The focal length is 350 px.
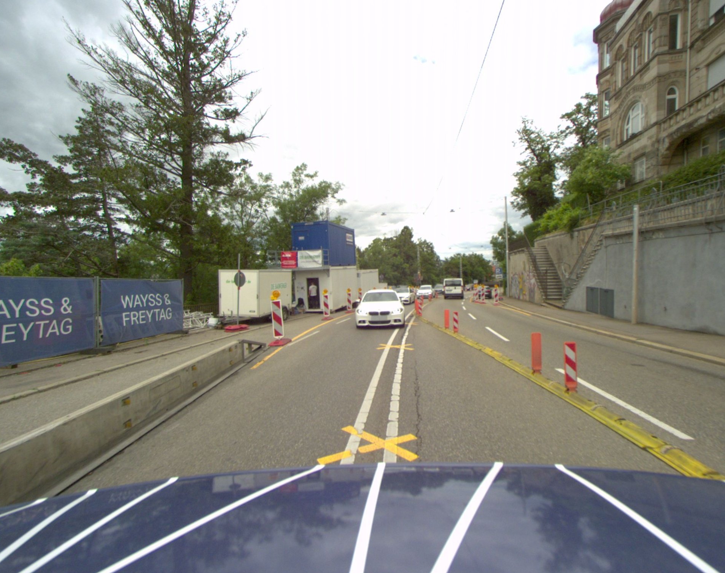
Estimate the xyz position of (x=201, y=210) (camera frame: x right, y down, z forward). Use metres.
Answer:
(-7.42, -3.53, 16.75)

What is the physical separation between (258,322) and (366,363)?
36.2 ft

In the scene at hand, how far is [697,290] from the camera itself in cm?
849

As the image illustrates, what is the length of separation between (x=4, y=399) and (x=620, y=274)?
1669cm

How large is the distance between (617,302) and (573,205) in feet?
45.9

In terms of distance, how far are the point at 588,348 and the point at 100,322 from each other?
1264cm

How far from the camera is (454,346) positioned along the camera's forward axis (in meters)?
9.19

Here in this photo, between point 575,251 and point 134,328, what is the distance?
21.2 m

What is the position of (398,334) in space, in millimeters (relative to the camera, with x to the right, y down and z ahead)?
(1288, 1642, 11705)

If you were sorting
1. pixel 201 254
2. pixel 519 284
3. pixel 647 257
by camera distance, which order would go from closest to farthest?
pixel 647 257, pixel 201 254, pixel 519 284

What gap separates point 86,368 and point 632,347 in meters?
13.2

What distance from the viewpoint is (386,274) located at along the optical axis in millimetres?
50960

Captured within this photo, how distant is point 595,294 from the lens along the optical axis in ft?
46.0

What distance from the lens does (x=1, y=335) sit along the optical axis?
23.6 ft

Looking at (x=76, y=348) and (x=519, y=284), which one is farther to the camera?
(x=519, y=284)

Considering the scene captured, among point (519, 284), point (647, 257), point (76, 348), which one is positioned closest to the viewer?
point (76, 348)

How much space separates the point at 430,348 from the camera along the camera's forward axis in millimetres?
8988

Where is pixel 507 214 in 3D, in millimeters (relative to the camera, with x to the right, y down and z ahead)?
(14531, -7135, 33601)

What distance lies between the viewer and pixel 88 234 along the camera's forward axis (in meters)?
16.2

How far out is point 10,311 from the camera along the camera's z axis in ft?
24.1

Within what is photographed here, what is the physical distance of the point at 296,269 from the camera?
2090 cm

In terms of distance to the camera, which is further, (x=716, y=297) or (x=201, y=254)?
(x=201, y=254)
